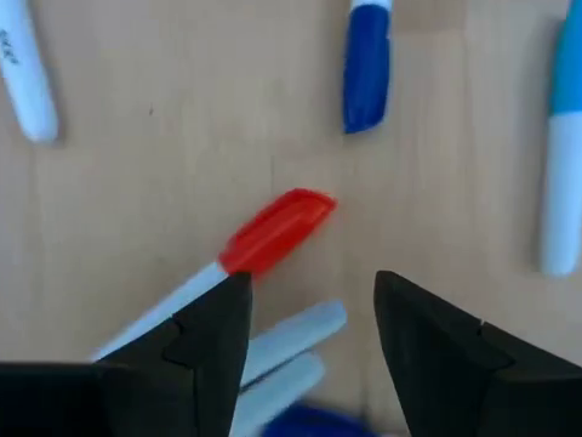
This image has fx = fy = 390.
[INFO] the markers at <275, 233> depth: 114mm
[INFO] the spot at pixel <505, 278> depth: 131mm
[INFO] the spot at pixel <518, 291> depth: 131mm
[INFO] the spot at pixel <291, 73> depth: 127mm
[INFO] the spot at pixel <428, 396> depth: 76mm
